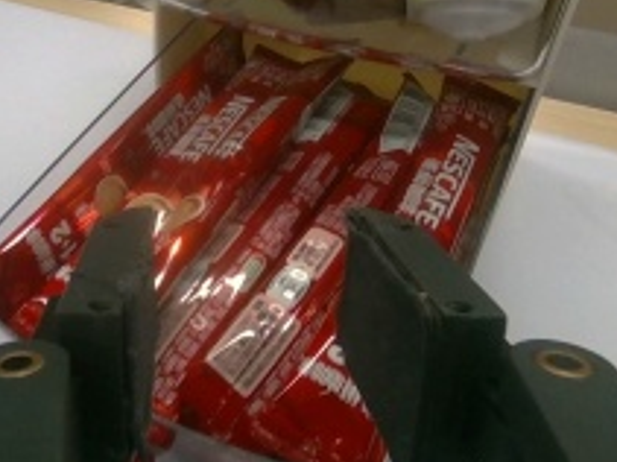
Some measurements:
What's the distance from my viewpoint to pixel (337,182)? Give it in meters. The camera is 0.210 meters from pixel (337,182).
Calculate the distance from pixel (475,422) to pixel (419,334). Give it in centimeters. roughly 1.2 centimeters
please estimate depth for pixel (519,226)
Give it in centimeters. Approximately 31.1 centimeters.
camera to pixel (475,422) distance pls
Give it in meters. It's 0.079 meters away.
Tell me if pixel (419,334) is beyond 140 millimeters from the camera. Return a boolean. false
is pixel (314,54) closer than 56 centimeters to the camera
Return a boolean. true
